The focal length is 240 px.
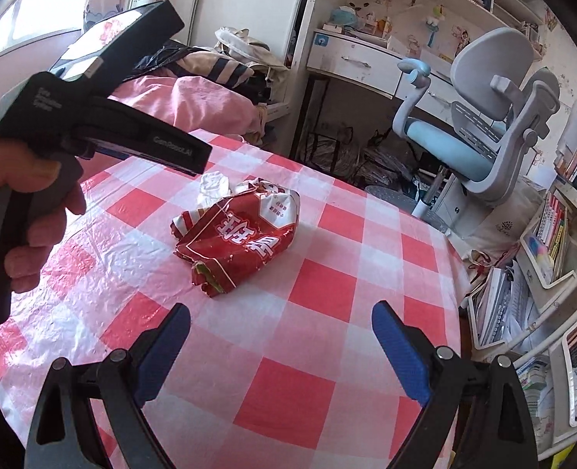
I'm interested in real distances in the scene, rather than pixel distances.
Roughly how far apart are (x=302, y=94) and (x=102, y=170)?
1030mm

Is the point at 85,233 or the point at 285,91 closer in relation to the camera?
the point at 85,233

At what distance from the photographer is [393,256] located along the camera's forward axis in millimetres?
266

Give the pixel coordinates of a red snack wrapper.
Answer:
(238, 240)

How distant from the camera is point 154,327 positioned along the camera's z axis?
145 mm

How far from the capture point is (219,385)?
5.03 inches

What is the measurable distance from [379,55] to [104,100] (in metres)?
1.076

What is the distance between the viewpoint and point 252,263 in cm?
19.1

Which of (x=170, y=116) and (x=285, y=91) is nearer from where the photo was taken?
(x=170, y=116)

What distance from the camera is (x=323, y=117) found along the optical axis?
1473 millimetres

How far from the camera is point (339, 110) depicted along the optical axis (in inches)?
55.62

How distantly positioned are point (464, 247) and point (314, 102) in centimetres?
110.3

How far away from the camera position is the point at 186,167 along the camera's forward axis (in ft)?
0.414

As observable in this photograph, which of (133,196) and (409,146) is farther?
(409,146)

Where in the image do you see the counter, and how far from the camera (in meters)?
(319, 387), 0.141 meters

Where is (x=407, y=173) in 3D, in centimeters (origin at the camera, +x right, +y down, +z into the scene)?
(71.1, -36.9, 126.6)

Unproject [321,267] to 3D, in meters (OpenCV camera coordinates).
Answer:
(0.033, 0.032, 0.230)

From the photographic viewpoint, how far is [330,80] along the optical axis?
51.38 inches

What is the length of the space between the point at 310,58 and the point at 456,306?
1079 mm
